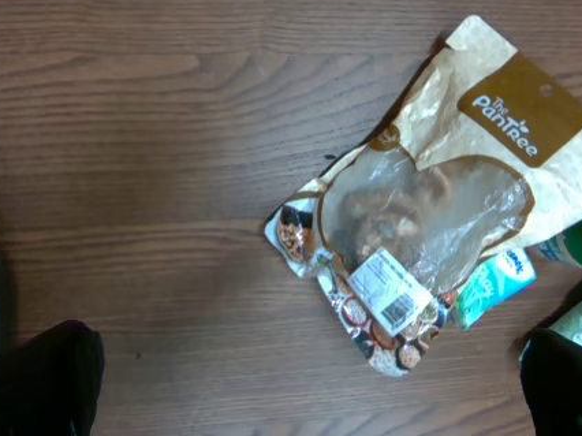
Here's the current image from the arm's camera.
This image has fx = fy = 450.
gripper tip distance to the white label sticker seen at (x=387, y=287) (millimetres):
207
